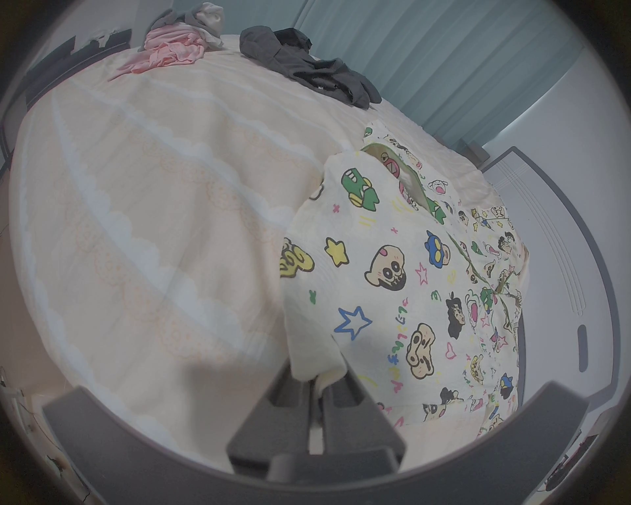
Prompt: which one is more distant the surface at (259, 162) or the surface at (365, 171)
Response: the surface at (365, 171)

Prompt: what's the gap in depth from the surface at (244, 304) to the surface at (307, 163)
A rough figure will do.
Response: roughly 3 in

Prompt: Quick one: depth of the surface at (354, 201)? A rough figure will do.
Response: roughly 6 in

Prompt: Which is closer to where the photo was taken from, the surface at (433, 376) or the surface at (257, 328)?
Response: the surface at (257, 328)

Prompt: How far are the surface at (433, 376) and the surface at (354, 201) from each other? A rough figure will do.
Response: roughly 7 in

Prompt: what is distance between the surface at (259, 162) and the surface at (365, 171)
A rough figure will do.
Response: roughly 4 in

